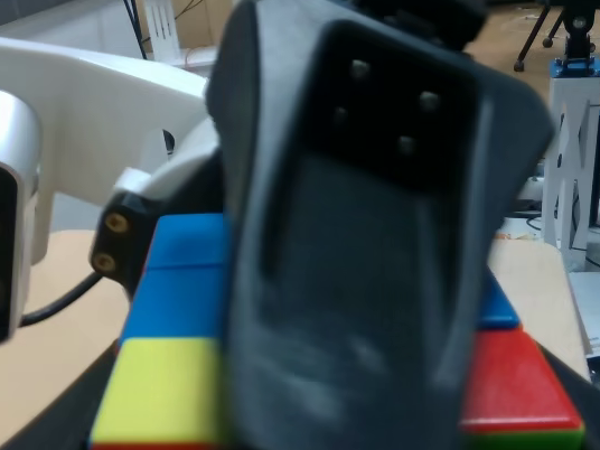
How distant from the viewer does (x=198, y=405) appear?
72mm

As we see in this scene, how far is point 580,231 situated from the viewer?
0.953 m

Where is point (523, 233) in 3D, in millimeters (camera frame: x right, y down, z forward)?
(348, 13, 1072)

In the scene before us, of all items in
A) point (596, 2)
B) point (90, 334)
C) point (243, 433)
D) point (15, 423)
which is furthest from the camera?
point (596, 2)

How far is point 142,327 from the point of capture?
8.6 cm

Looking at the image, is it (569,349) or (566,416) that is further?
(569,349)

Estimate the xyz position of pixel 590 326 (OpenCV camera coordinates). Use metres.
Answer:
(0.338, 0.118, 0.803)

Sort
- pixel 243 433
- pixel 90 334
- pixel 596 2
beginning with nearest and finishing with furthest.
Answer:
pixel 243 433
pixel 90 334
pixel 596 2

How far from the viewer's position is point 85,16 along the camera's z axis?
1.032m

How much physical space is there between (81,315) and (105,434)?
605 millimetres

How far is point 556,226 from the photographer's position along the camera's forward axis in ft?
3.230

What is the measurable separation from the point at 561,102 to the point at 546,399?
912 millimetres

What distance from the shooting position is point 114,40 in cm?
109.8

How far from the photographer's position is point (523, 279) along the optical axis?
63.2 cm

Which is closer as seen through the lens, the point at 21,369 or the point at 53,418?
the point at 53,418

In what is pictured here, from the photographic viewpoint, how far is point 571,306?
0.591 m

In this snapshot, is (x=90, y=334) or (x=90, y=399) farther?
(x=90, y=334)

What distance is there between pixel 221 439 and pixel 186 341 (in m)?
0.018

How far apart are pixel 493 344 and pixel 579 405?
0.011 m

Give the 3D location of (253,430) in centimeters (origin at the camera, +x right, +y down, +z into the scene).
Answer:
(-0.5, 2.0, 6.8)

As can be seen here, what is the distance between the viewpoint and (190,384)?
0.075m

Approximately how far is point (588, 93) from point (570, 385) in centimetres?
89.8

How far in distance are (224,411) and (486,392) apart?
0.029 m
